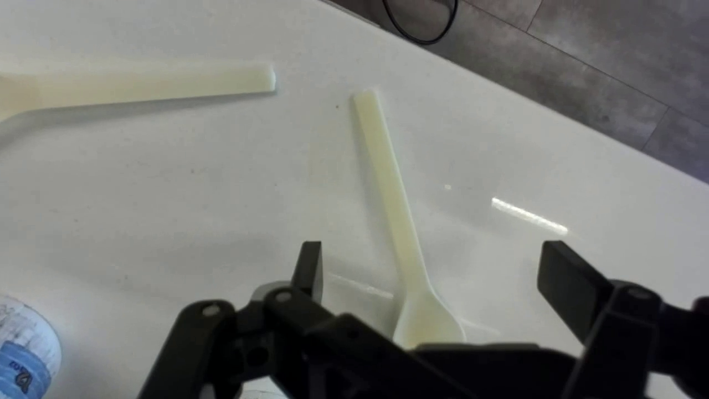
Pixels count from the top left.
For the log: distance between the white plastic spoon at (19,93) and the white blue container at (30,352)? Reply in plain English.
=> Around 11 cm.
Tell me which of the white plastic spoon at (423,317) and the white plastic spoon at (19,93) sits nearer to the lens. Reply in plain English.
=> The white plastic spoon at (19,93) is closer to the camera.
